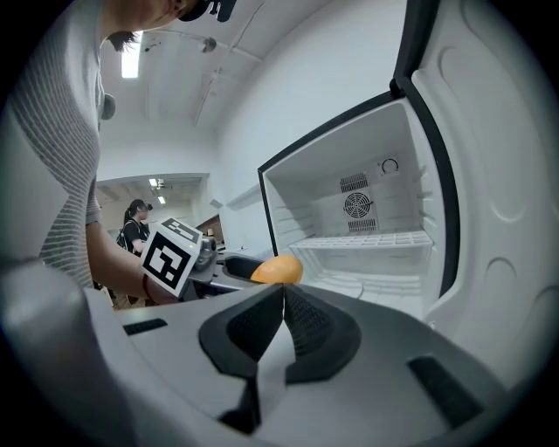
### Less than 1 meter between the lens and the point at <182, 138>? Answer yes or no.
No

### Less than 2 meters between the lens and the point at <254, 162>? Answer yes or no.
Yes

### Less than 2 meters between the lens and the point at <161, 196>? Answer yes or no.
No

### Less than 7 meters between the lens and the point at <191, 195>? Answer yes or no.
Yes

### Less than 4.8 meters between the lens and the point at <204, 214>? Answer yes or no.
Yes

